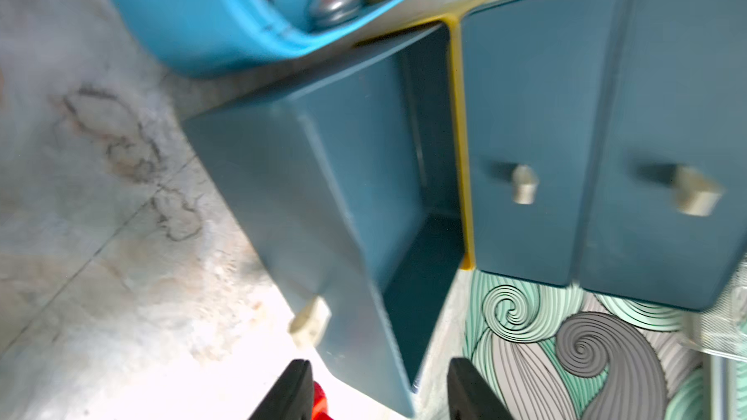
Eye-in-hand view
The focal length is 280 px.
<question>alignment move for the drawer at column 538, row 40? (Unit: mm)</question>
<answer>right 80, up 98</answer>
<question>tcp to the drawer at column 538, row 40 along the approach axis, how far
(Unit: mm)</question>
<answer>100</answer>
